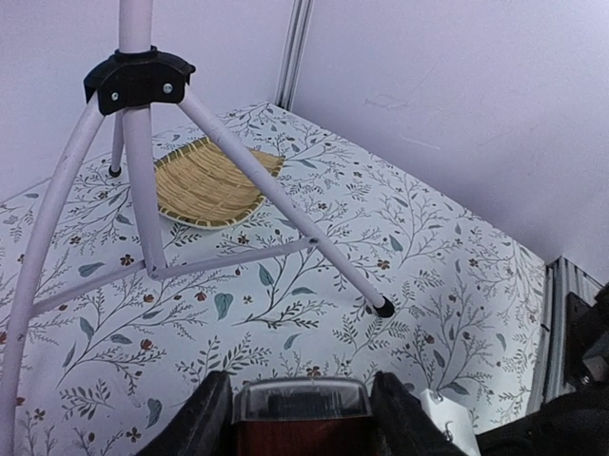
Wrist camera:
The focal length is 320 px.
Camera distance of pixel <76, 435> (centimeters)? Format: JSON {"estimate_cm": 18.4}
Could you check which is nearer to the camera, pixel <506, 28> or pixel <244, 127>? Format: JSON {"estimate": "pixel <506, 28>"}
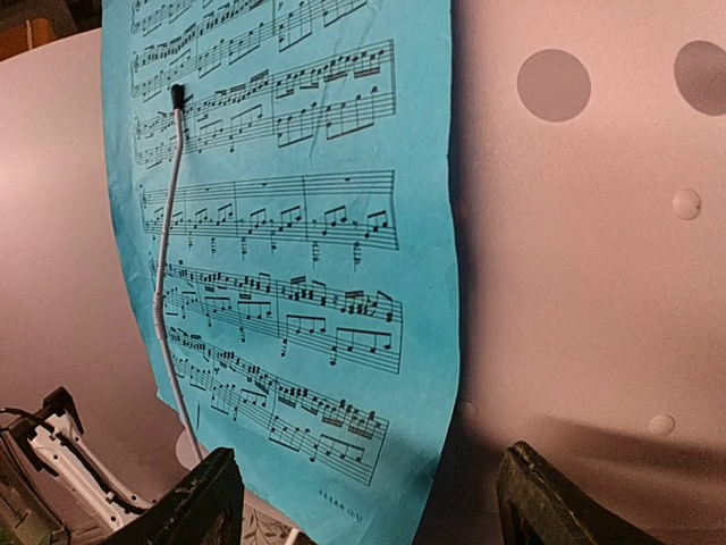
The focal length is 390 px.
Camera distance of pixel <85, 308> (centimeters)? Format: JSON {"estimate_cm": 56.1}
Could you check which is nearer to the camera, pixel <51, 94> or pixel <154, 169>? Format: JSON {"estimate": "pixel <154, 169>"}
